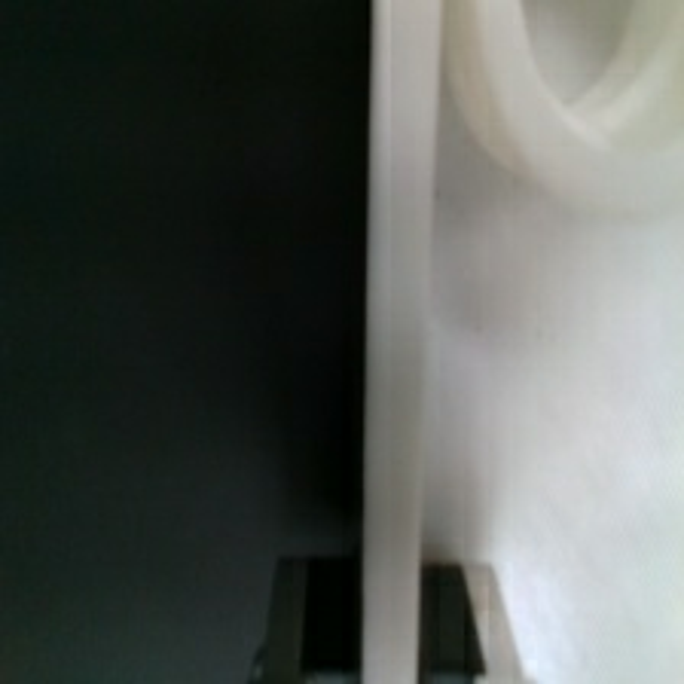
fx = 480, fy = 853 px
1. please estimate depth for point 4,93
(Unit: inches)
approx. 3.5 inches
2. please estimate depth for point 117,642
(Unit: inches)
approx. 4.2 inches
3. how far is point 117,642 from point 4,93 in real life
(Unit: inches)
approx. 2.6 inches
